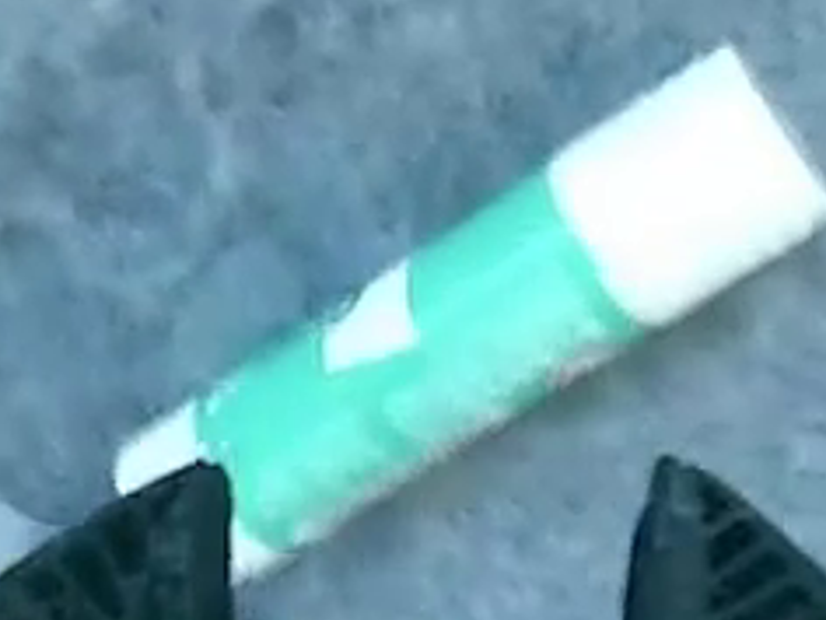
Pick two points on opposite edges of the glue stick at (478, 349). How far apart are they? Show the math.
True size ≈ 2.0 cm
Edge pixels: (416, 252), (518, 411)
Size in pixels = √((518 - 416)² + (411 - 252)²) = 189 px
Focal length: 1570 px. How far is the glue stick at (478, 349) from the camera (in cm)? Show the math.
Depth = focal length × true size / size in pixels = 1570 × 2.0 / 189 = 16.6 cm
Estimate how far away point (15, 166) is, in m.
0.192
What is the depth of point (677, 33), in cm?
16.7
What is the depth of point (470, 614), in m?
0.188
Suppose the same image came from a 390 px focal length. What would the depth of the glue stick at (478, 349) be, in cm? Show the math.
Depth = focal length × true size / size in pixels = 390 × 2.0 / 189 = 4.1 cm
